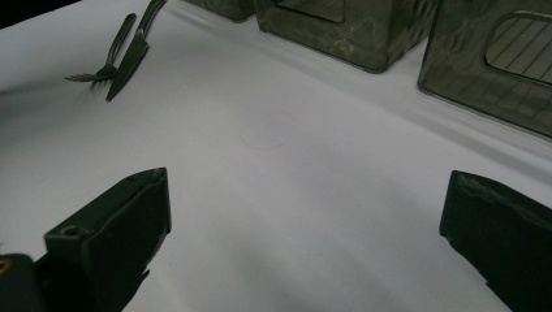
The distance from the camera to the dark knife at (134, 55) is 0.297 m.
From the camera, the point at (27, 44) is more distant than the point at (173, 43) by 0.059 m.
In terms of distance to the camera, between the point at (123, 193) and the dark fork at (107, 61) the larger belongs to the dark fork at (107, 61).
